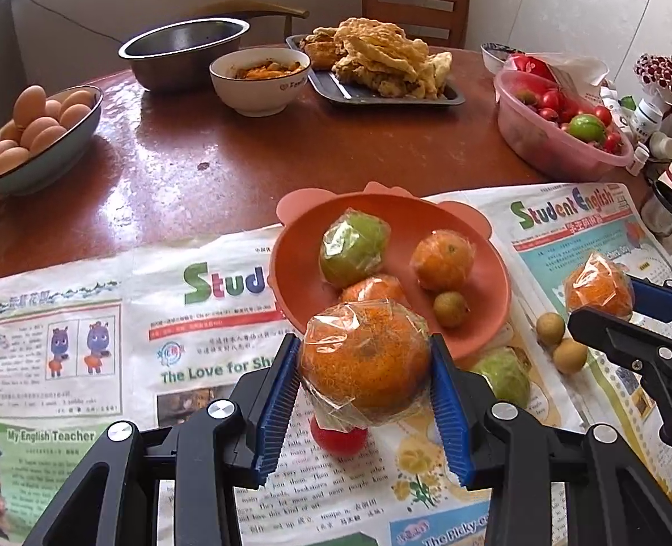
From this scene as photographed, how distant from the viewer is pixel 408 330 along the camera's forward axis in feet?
0.340

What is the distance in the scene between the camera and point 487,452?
6.6 centimetres

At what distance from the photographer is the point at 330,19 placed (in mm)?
1026

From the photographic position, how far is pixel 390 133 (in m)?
0.360

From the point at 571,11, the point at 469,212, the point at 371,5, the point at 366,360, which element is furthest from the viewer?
the point at 371,5

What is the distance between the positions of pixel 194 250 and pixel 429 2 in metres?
1.237

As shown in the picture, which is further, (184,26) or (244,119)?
(184,26)

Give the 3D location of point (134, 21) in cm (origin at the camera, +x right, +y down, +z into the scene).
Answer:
(-65.6, -77.5, 75.0)

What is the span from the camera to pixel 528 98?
1.269 feet

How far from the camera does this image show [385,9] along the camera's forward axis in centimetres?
86.4

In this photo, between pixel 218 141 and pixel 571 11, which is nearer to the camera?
pixel 218 141

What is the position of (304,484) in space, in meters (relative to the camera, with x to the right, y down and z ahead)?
(-0.018, 0.110, 0.158)

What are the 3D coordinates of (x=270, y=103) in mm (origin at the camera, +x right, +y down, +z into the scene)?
(-72, -178, 335)

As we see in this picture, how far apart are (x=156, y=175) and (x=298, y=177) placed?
0.136m

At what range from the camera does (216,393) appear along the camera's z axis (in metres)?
0.182

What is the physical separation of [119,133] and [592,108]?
63.1 centimetres

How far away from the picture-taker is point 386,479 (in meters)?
0.163

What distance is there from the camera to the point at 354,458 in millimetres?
169

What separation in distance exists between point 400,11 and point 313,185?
3.235ft

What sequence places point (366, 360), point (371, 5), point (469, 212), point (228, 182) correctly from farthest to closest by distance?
point (371, 5)
point (228, 182)
point (469, 212)
point (366, 360)

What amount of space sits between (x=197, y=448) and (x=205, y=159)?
0.980 ft

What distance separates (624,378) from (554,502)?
0.406 ft

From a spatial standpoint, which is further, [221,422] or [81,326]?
[81,326]
